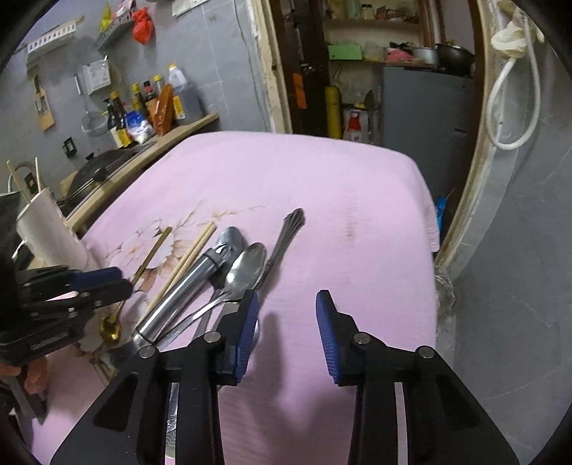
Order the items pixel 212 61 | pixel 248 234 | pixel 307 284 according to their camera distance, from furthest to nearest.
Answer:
pixel 212 61, pixel 248 234, pixel 307 284

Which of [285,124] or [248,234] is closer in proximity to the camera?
[248,234]

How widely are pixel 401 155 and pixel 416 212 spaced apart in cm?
15.0

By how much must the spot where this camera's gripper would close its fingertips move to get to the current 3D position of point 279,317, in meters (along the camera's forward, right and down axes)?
(0.010, -0.004, 0.015)

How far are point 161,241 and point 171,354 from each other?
17.7 cm

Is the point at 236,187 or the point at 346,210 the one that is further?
the point at 236,187

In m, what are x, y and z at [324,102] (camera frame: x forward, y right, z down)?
(1.302, 0.280, -0.950)

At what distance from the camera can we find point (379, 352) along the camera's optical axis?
66 millimetres

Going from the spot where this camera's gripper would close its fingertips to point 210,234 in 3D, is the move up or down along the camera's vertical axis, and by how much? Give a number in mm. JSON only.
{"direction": "up", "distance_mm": 42}

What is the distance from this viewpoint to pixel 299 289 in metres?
0.152

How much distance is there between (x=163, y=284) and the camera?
0.579 feet

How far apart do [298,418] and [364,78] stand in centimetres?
196.2

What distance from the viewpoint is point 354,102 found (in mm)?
1451

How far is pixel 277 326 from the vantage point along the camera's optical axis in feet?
0.444

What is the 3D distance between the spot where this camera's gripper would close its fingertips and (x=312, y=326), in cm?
2.5

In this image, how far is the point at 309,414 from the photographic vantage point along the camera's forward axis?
92mm

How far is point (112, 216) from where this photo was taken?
28.8 cm

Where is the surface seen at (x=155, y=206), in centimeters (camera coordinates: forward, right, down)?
(27.0, -18.0, -4.6)

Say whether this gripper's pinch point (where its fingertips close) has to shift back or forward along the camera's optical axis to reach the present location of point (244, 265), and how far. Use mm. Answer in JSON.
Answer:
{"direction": "forward", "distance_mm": 25}

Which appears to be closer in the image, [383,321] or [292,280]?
[383,321]

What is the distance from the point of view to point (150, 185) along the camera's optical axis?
1.067 ft

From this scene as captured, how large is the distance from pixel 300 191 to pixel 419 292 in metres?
0.157

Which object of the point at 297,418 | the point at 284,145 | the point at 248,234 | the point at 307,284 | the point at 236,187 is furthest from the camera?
the point at 284,145

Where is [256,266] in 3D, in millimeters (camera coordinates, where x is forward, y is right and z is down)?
(155, -20, 19)

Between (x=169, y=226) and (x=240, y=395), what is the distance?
0.196 meters

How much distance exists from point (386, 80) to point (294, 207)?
874 mm

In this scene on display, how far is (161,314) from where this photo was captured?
0.144 metres
